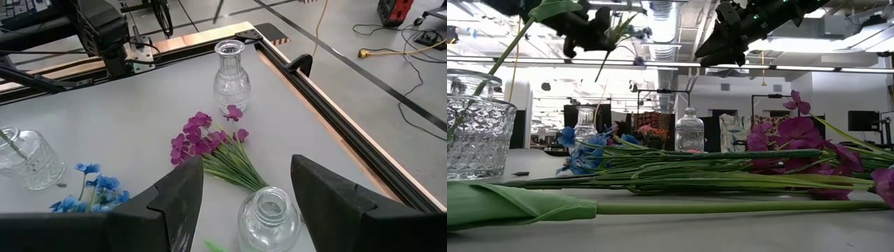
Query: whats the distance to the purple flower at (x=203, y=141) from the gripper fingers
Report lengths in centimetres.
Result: about 29.6 centimetres
